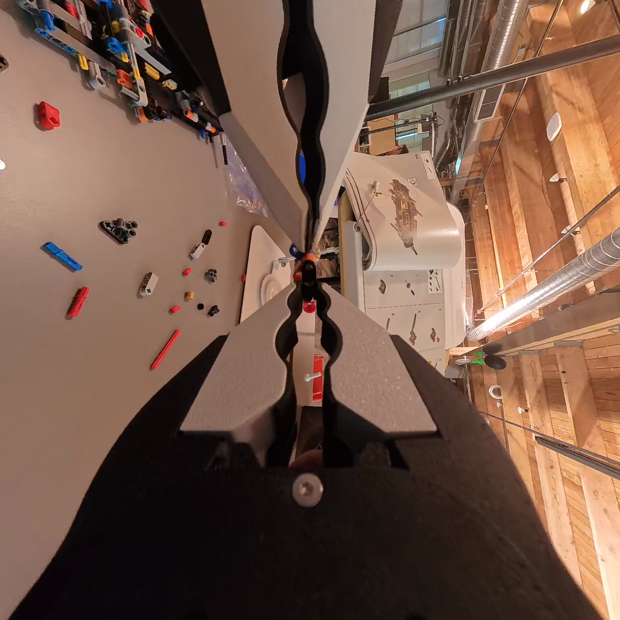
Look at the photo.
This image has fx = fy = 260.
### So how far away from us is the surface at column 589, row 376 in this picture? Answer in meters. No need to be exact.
about 3.56 metres

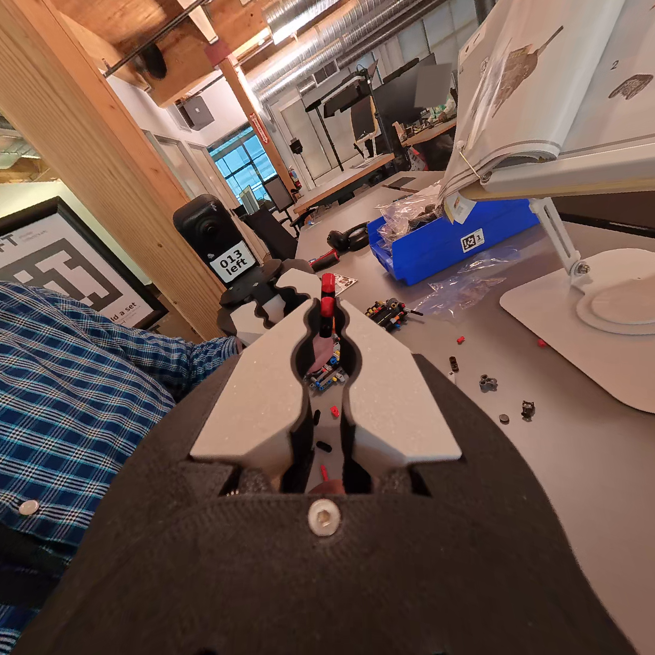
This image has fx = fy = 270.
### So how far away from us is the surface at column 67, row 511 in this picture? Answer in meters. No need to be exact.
about 0.21 metres

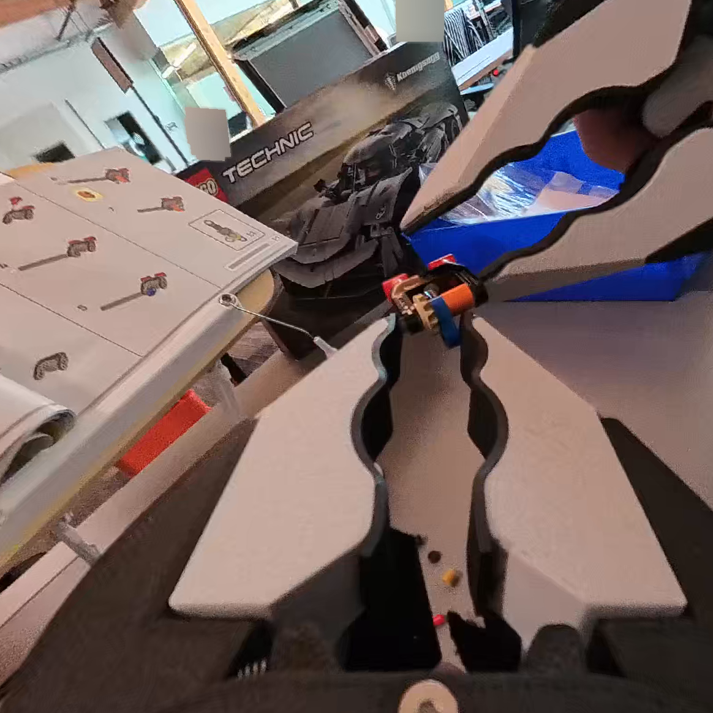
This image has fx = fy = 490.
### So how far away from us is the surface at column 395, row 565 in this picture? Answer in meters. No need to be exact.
about 0.33 metres

